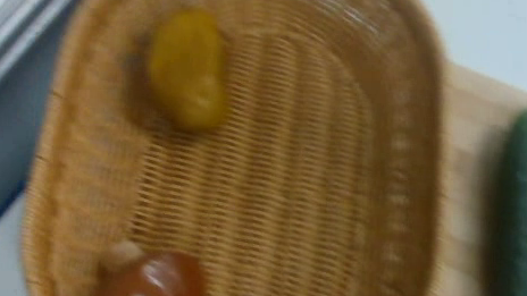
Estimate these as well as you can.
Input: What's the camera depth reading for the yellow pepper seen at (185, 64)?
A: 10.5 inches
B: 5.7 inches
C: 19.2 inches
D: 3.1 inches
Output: C
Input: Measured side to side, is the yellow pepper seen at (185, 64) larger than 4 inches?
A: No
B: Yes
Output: A
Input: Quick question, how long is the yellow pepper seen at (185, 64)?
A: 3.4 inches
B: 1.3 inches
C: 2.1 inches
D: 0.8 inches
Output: A
